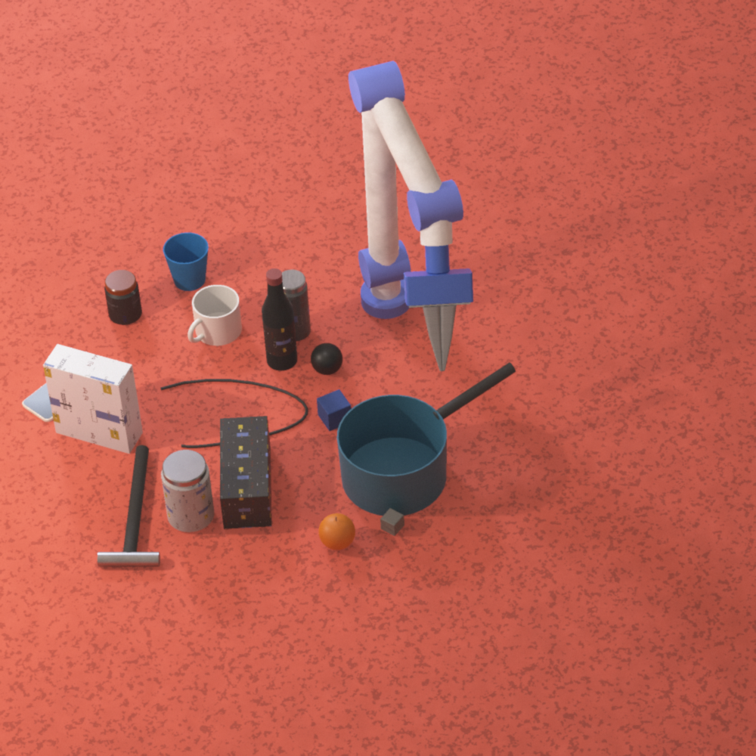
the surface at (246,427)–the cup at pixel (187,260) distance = 0.53 metres
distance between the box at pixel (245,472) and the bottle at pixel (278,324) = 0.34 metres
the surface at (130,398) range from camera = 4.80 metres
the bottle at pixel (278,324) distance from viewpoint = 4.91 metres
